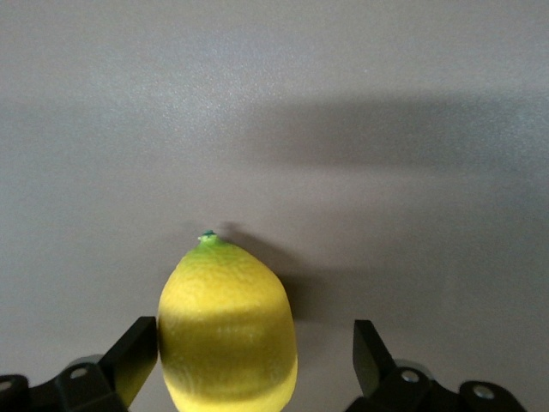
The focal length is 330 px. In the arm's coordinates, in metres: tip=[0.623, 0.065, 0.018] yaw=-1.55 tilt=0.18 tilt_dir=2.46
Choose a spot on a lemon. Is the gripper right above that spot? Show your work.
Lemon: pixel (226, 330)
Going straight down, the gripper lands at: (256, 335)
Offset right in the picture ≈ -0.007 m
Offset up in the picture ≈ 0.022 m
Picture right, in the arm's axes = (cos(yaw), sin(yaw)) = (cos(-1.55), sin(-1.55)) = (0.021, -1.000)
Picture up, in the arm's axes = (-sin(yaw), cos(yaw)) = (1.000, 0.021)
Move = offset right × picture right + offset up × picture up = -0.007 × (0.021, -1.000) + 0.022 × (1.000, 0.021) = (0.022, 0.007) m
Target = tip + move = (0.623, 0.065) + (0.022, 0.007) = (0.645, 0.072) m
Length of the move = √(0.022² + 0.007²) = 0.023 m
Lined up (within 0.02 m)? 0.023 ≥ 0.02, so no
